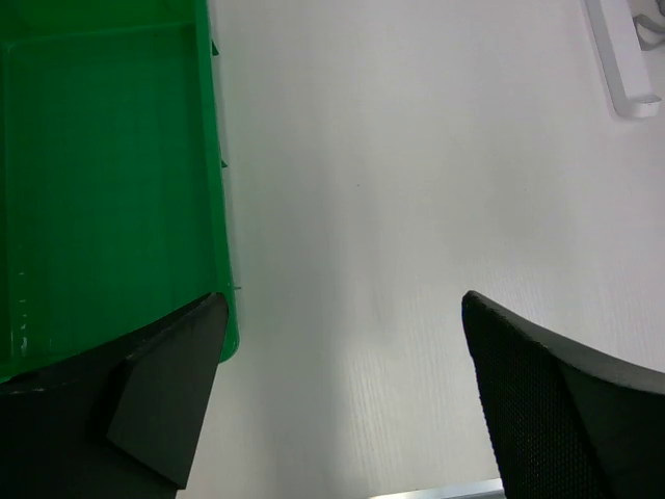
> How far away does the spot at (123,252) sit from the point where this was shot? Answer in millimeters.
about 402 mm
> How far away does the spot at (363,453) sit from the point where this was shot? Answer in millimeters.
about 382 mm
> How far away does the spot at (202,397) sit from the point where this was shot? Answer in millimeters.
about 127 mm
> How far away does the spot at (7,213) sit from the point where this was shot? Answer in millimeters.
about 403 mm
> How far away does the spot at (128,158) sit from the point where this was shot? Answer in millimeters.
about 414 mm
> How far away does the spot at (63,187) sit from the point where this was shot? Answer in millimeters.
about 410 mm
